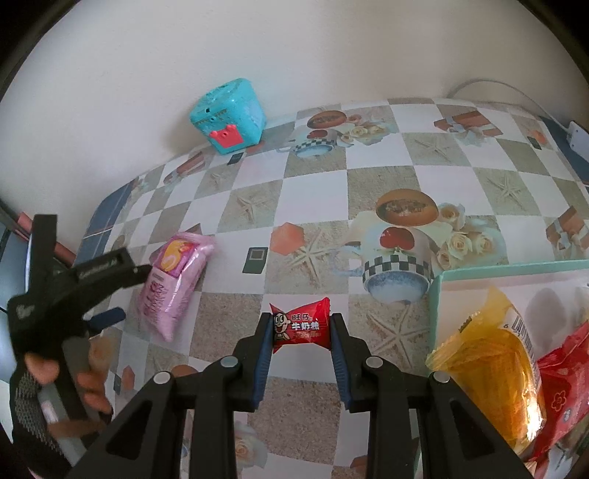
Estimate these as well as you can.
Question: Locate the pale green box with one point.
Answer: (x=436, y=294)

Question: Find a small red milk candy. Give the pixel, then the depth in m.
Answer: (x=300, y=326), 0.11 meters

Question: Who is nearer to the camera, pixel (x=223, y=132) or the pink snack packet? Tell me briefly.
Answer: Looks like the pink snack packet.

